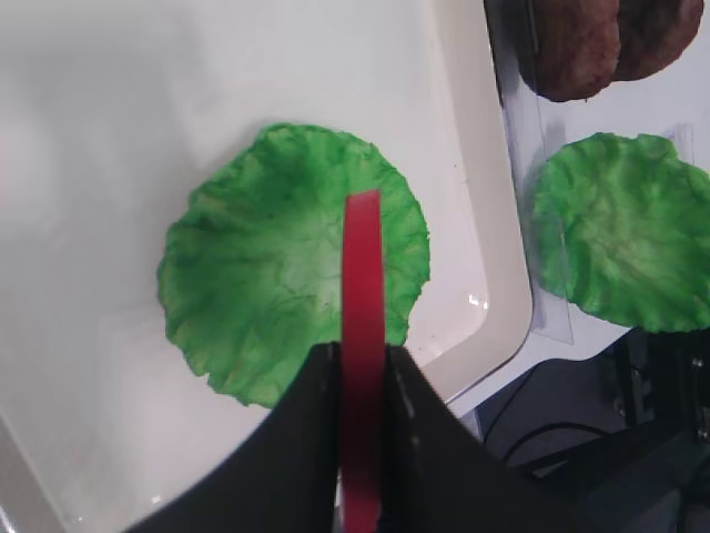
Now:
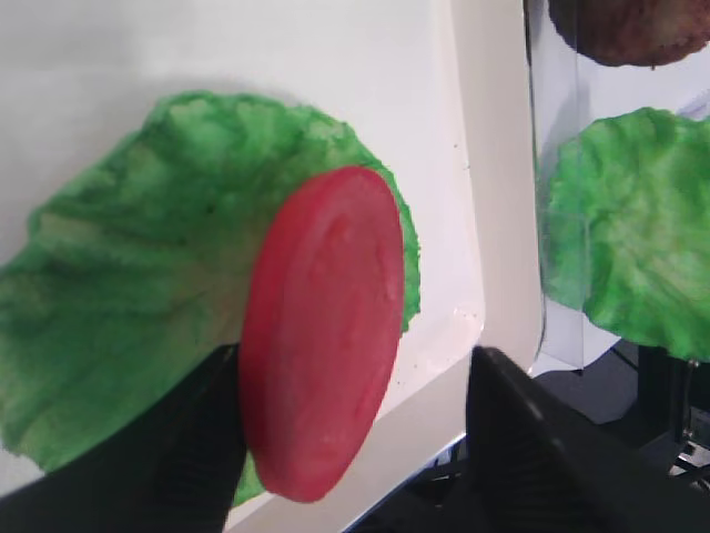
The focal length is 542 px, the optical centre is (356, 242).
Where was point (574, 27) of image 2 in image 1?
[533, 76]
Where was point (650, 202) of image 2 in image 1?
[610, 204]
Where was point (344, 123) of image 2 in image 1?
[371, 144]
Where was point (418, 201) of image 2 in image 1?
[428, 205]
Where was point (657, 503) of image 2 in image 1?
on the gripper
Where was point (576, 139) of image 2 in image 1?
[550, 160]
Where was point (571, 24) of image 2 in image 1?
[531, 75]
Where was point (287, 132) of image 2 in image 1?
[334, 149]
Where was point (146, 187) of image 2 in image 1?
[252, 179]
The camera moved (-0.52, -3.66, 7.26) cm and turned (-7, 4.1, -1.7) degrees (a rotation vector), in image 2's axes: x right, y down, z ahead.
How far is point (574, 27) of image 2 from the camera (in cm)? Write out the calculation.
In image 1: (533, 76)
Lens distortion: small
Without the rotation = (533, 76) rotated by (7, -4.1, 1.7) degrees = (504, 10)
Parallax in x = 504 - 574 = -70 px
Pixels from centre = 504 - 356 = 148 px
Depth = (focal length × move right - pixels from centre × move ahead) / parallax = (542 × (-0.52) - 148 × 7.26) / (-70) = (-281.84 - 1074.48) / (-70) = -1356.32 / (-70) = 19.4 cm
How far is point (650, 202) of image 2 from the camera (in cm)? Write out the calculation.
In image 1: (610, 204)
Lens distortion: small
Without the rotation = (610, 204) rotated by (7, -4.1, 1.7) degrees = (569, 146)
Parallax in x = 569 - 650 = -81 px
Pixels from centre = 569 - 356 = 213 px
Depth = (focal length × move right - pixels from centre × move ahead) / parallax = (542 × (-0.52) - 213 × 7.26) / (-81) = (-281.84 - 1546.38) / (-81) = -1828.22 / (-81) = 22.6 cm
